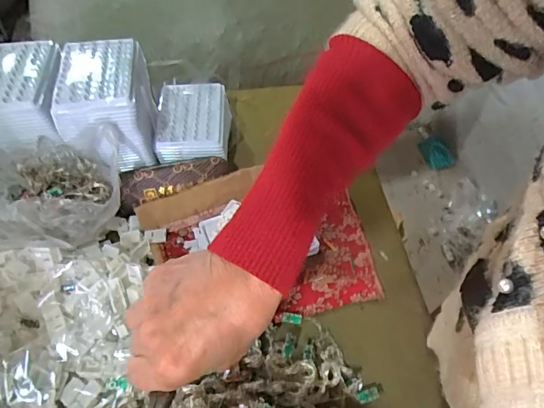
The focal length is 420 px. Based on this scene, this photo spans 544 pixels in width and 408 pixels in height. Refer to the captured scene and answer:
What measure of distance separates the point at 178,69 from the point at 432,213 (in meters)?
0.992

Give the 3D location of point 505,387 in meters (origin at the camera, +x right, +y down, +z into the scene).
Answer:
(0.112, 0.088, 0.203)

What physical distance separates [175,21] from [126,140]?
2.702ft

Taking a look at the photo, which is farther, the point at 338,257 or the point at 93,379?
the point at 338,257

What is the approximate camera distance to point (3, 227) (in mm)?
426

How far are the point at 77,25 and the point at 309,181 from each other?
1.196 m

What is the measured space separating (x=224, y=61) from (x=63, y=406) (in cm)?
117.5

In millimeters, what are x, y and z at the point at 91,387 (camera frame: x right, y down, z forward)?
(-185, 188, 436)

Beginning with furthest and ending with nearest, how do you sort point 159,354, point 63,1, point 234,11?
point 234,11
point 63,1
point 159,354

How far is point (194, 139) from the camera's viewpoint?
1.824 feet

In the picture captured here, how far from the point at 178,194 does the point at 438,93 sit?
33.8cm

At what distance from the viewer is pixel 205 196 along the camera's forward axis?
0.553 metres

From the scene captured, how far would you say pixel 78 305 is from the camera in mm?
461

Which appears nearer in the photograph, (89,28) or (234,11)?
(89,28)

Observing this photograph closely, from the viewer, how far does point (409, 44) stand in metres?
0.283

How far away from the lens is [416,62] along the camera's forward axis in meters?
0.290

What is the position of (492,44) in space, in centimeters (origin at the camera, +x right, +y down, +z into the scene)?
(13.2, -9.5, 25.5)

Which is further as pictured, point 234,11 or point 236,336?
point 234,11

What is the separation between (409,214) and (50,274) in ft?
4.127

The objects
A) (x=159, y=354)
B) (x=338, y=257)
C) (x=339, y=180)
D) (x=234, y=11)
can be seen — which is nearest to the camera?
(x=159, y=354)

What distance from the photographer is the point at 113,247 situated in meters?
0.490

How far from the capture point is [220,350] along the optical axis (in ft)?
0.845

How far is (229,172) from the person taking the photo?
0.565 metres
